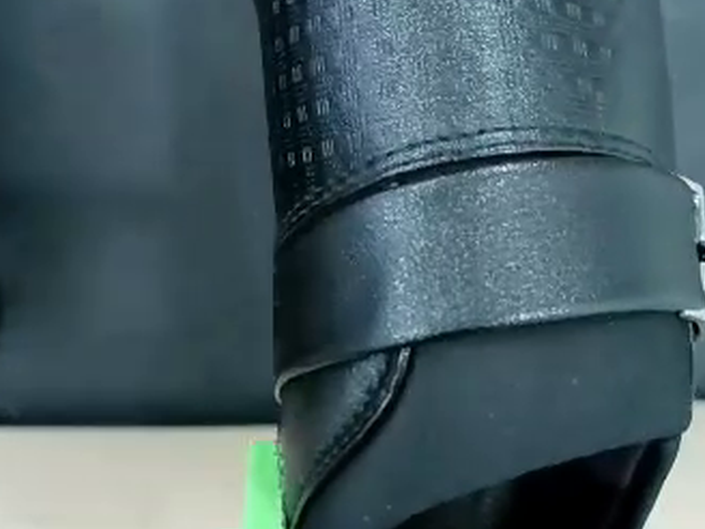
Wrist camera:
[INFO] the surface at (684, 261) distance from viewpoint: 10.1 cm
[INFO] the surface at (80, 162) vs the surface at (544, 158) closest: the surface at (544, 158)
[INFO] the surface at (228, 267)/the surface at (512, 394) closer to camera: the surface at (512, 394)
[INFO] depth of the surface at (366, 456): 9.8 cm
